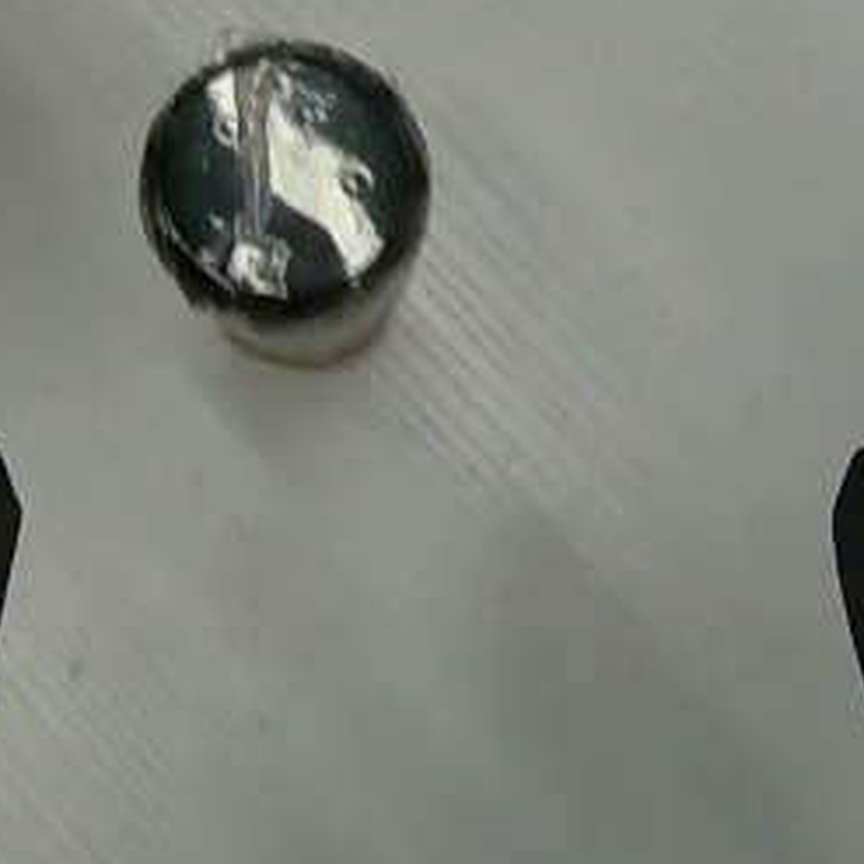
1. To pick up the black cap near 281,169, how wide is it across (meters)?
Approximately 0.040 meters.
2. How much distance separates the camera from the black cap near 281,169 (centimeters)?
I'd say 19.0 centimeters.
